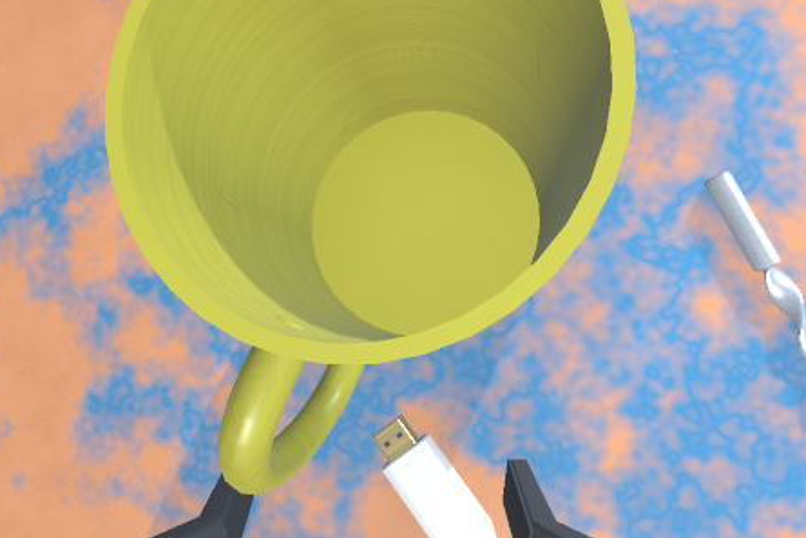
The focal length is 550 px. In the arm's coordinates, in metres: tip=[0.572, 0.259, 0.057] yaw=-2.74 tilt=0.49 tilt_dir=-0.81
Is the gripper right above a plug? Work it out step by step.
Plug: at (435, 493)
Where the gripper would land: (390, 461)
Offset right in the picture ≈ 0.014 m
Offset up in the picture ≈ -0.008 m
Picture right, in the arm's axes = (cos(yaw), sin(yaw)) = (cos(-2.74), sin(-2.74)) = (-0.920, -0.391)
Picture up, in the arm's axes = (-sin(yaw), cos(yaw)) = (0.391, -0.920)
Move = offset right × picture right + offset up × picture up = 0.014 × (-0.920, -0.391) + (-0.008) × (0.391, -0.920) = (-0.016, 0.002) m
Goal = tip + move = (0.572, 0.259) + (-0.016, 0.002) = (0.556, 0.261) m
Length of the move = √((-0.016)² + 0.002²) = 0.016 m
Lined up (within 0.02 m)? 0.016 < 0.02, so yes
